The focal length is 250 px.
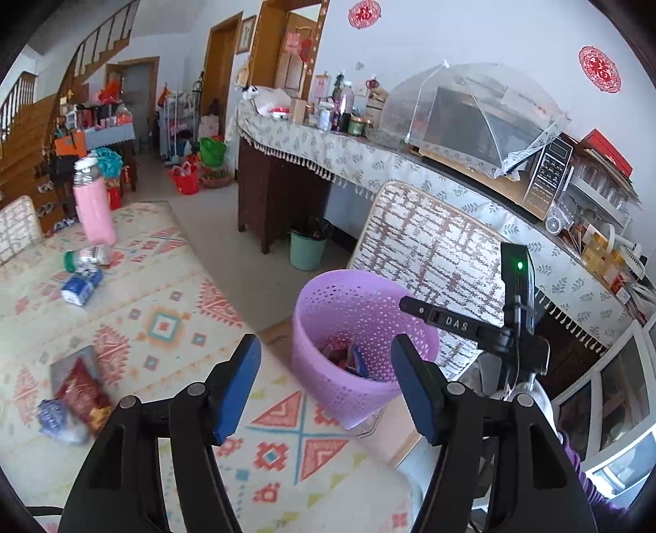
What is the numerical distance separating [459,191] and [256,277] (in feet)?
3.97

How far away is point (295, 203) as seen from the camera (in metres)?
1.61

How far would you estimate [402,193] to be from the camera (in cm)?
55.2

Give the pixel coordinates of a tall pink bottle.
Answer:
(94, 205)

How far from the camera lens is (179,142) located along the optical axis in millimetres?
2869

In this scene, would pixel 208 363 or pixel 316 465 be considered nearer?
pixel 316 465

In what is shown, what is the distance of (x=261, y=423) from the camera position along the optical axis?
0.22 m

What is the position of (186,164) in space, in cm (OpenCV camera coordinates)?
(-148.1, -114.7, 218.8)

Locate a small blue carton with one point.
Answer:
(82, 287)

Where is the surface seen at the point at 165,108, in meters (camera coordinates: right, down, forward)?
(-2.382, -2.412, 2.544)

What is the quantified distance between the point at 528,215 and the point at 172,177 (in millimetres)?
2884

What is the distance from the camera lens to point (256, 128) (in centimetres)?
125.1

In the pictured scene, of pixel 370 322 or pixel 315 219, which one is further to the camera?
pixel 315 219

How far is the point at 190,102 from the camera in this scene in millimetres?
2638

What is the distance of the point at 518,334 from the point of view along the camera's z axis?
16.4 cm

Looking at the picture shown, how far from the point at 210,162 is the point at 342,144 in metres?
2.22

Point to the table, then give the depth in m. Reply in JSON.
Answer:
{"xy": [172, 295], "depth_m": 0.323}

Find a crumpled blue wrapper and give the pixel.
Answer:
[55,418]

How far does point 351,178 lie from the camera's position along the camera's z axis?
37.73 inches

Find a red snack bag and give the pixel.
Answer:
(82, 393)

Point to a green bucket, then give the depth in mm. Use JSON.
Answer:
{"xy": [307, 250], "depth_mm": 1513}

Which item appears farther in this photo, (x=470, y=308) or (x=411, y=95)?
(x=411, y=95)

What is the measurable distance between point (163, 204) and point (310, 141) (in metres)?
0.74
